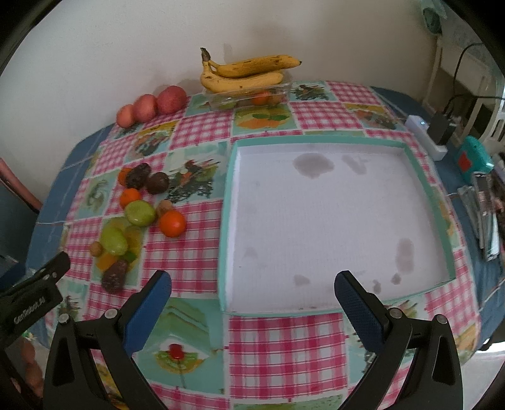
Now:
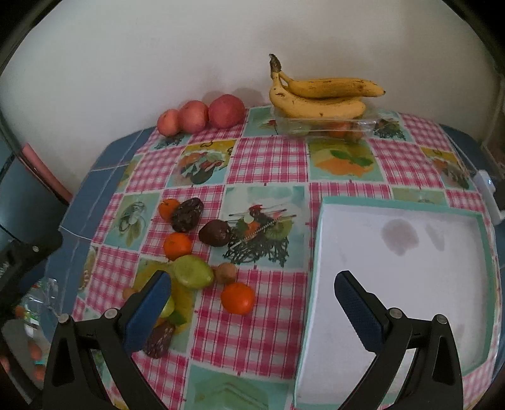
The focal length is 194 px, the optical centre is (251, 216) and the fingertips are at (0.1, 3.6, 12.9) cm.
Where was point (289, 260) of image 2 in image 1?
[213, 193]
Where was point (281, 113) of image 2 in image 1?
[209, 91]
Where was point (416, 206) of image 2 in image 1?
[325, 139]
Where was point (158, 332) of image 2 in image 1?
[113, 267]
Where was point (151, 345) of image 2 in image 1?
[107, 278]
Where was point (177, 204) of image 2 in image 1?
[130, 169]
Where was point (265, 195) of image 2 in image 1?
[197, 152]
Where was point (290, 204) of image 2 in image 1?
[216, 155]
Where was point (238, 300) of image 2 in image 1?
[170, 223]
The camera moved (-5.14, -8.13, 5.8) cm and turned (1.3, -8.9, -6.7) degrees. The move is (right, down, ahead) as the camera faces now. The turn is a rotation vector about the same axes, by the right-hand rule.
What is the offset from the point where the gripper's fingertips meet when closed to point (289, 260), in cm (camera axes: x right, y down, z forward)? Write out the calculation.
In image 1: (213, 193)
Lens distortion: small
With the camera's turn undone = (213, 193) rotated by (-1.3, 8.9, 6.7) degrees = (246, 195)
Disparity in y = 195 - 260 = -65 px
Pixels from centre = 195 - 216 = -21 px
Depth = (focal length × move down - pixels from centre × move ahead) / disparity = (194 × (-8.13) - (-21) × 5.8) / (-65) = (-1577.22 - (-121.8)) / (-65) = -1455.42 / (-65) = 22.4 cm
Right of the camera ≈ 4.5 cm
Down from the camera ≈ 5.3 cm
Offset = (right, down, depth) - fingertips = (4.5, 5.3, 22.4) - (0.1, 3.6, 12.9) = (4.4, 1.7, 9.5) cm
Would the fingertips close on that exact spot? no
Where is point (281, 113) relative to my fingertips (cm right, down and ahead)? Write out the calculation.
In image 1: (209, 91)
Lens distortion: too large to triangulate
Depth by eye ≈ 27.6 cm
Right of the camera ≈ 4.8 cm
Down from the camera ≈ -16.6 cm
Offset = (right, down, depth) - fingertips = (4.8, -16.6, 27.6) - (0.1, 3.6, 12.9) = (4.7, -20.2, 14.7) cm
Would the fingertips close on that exact spot? no
